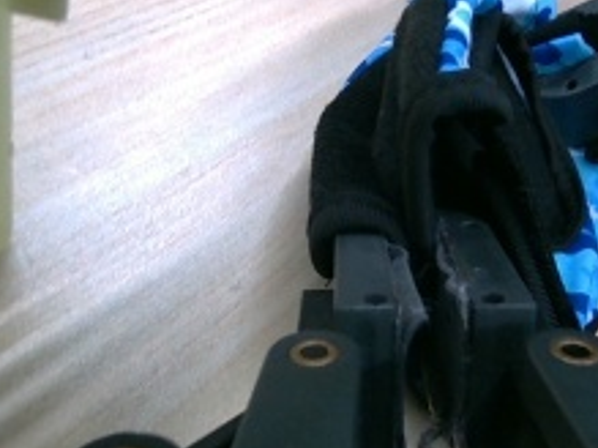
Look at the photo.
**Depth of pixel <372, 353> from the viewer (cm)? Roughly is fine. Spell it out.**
Eight centimetres.

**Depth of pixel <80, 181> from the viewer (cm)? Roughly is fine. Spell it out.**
Twelve centimetres.

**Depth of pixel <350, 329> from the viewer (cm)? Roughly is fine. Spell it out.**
Seven centimetres.

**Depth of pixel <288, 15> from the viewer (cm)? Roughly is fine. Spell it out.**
Fifteen centimetres.

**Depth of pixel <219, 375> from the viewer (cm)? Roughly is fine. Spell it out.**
Eleven centimetres.

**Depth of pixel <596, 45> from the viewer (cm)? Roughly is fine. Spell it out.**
Fifteen centimetres.

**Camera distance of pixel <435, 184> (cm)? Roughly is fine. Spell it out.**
Nine centimetres.

